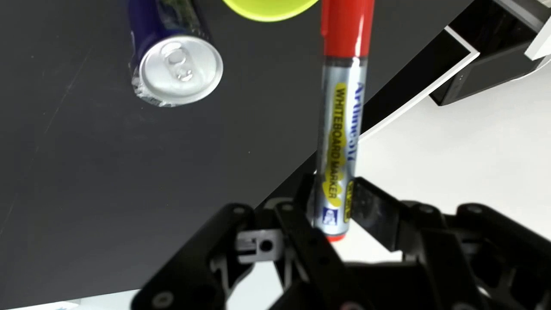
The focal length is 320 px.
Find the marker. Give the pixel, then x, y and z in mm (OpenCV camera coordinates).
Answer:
[342, 120], at (27, -15, 132)

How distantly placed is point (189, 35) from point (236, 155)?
1.016ft

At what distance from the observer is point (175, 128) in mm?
397

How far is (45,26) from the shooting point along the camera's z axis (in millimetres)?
254

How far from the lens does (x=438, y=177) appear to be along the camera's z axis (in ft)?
3.806

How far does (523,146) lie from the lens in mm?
1115

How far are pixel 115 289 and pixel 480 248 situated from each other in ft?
2.759

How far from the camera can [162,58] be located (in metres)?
0.193

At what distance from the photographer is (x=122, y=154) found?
1.312 feet

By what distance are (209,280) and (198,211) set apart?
525 millimetres

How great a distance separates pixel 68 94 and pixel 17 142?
0.086 m

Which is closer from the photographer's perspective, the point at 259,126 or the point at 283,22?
the point at 283,22

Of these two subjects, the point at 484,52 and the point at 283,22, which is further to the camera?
the point at 484,52

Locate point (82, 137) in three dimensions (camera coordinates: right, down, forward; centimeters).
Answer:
(-21.9, -2.1, 35.7)

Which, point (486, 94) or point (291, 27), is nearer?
point (291, 27)

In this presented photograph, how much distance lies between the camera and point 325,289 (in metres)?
0.076

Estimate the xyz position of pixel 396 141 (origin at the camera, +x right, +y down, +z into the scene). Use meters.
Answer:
(0.477, -0.060, 1.261)

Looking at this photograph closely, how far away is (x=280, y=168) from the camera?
0.573 m
